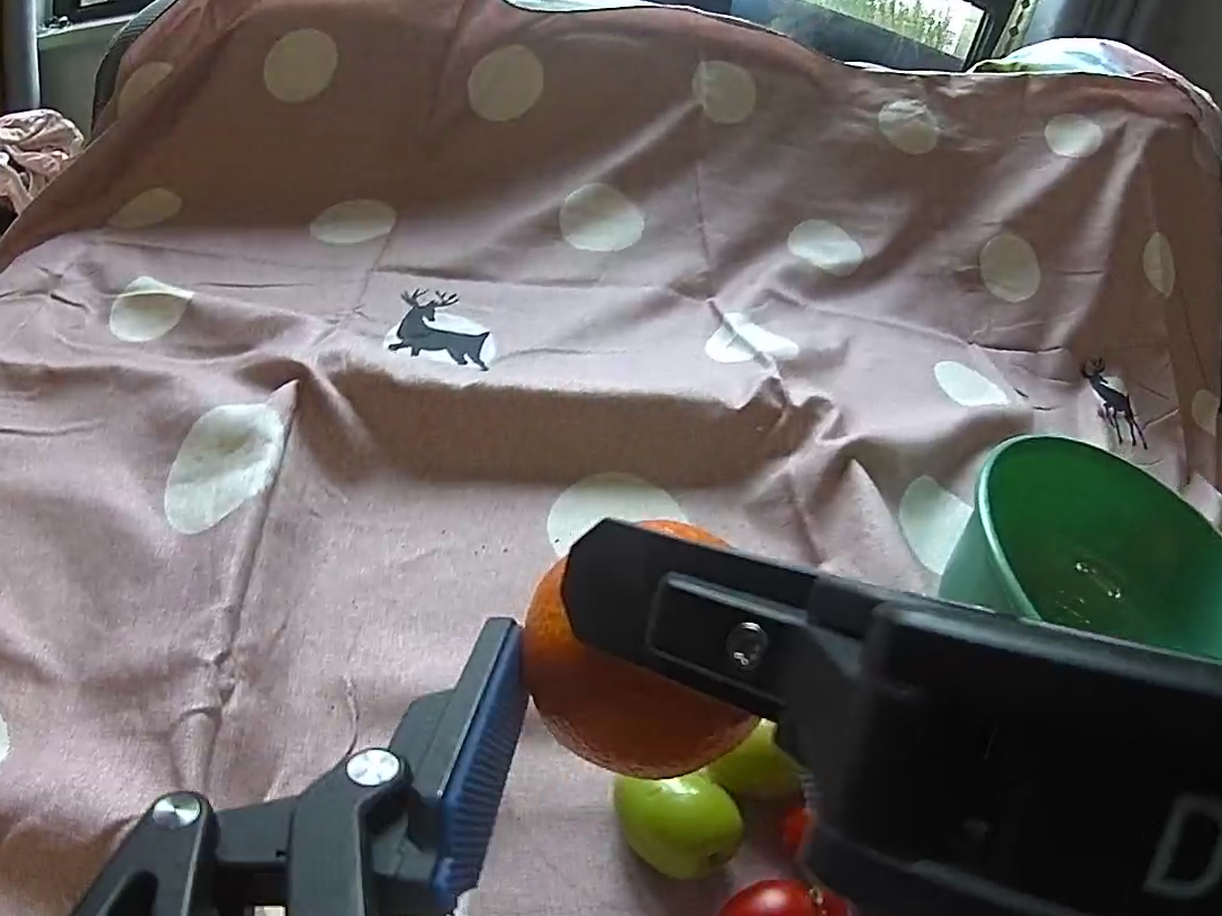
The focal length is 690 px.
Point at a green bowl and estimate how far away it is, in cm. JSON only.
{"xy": [1075, 537], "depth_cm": 34.1}
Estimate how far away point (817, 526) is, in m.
0.321
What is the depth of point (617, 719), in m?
0.099
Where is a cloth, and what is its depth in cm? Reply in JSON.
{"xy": [175, 517], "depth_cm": 23.6}
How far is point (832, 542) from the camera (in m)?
0.314
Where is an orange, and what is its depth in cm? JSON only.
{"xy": [618, 715], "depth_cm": 9.9}
